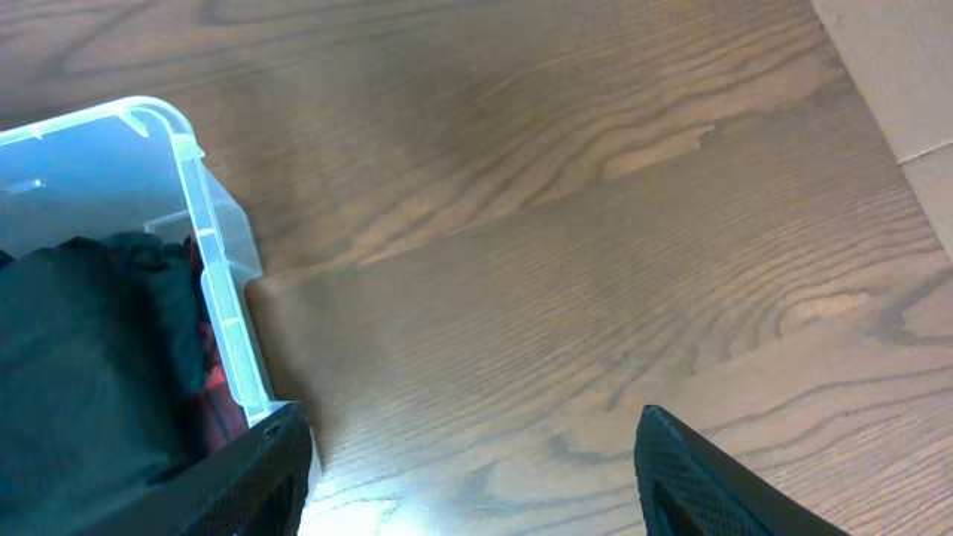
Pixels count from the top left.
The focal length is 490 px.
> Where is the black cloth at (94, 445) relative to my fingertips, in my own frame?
Shift 20.1 cm to the left, 12.1 cm down and 11.8 cm forward.
